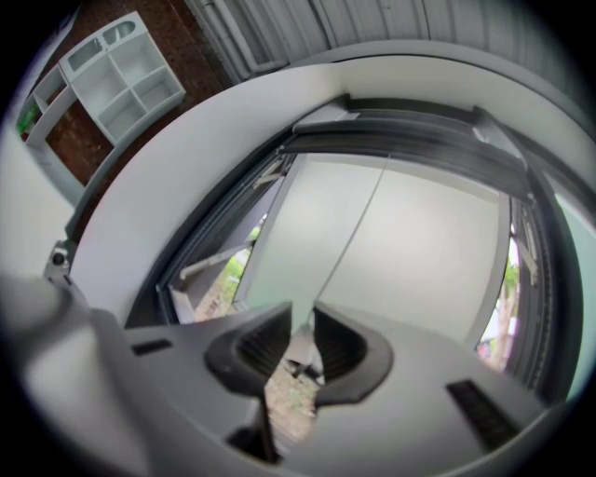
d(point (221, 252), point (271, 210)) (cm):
26
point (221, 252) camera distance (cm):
46
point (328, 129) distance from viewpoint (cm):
44
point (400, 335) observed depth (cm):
27
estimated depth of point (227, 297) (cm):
180
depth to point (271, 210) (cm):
56
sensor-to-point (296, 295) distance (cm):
46
